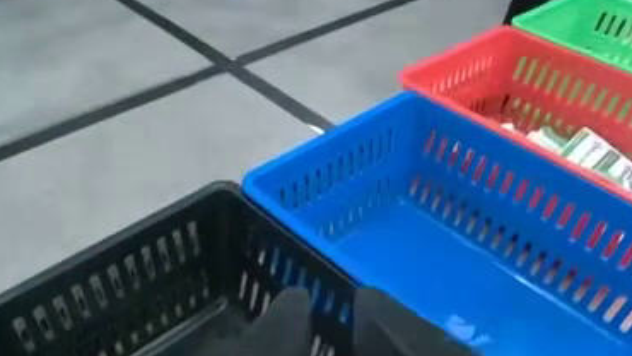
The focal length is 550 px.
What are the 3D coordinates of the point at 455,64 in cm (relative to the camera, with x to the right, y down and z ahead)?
(7.6, -6.2, 31.6)

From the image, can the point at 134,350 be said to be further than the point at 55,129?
No

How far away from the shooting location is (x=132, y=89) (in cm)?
202.9

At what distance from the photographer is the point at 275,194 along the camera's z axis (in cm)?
22.8

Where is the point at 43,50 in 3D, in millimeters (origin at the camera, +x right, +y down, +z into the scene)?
(-1107, -515, 2216)

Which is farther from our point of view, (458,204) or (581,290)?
(458,204)

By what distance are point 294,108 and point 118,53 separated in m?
0.797

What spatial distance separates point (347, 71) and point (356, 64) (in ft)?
0.221

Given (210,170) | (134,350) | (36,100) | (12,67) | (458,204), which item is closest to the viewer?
(134,350)

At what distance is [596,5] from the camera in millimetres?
410

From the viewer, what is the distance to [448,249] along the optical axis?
0.884ft

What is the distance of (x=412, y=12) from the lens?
9.033ft

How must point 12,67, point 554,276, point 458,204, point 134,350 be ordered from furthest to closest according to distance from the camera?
point 12,67
point 458,204
point 554,276
point 134,350

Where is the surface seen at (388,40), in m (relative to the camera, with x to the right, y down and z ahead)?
(0.313, -0.598, 2.497)

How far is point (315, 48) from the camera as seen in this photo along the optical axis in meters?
2.377

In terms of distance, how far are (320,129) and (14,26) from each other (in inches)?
58.04

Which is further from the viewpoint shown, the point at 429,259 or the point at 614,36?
the point at 614,36

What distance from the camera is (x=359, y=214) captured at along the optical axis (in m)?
0.275

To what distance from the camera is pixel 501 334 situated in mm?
233

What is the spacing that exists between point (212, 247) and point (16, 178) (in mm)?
1623

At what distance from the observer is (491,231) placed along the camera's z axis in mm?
265

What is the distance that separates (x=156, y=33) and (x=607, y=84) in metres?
2.313

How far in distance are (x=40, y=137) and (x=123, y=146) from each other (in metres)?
0.284
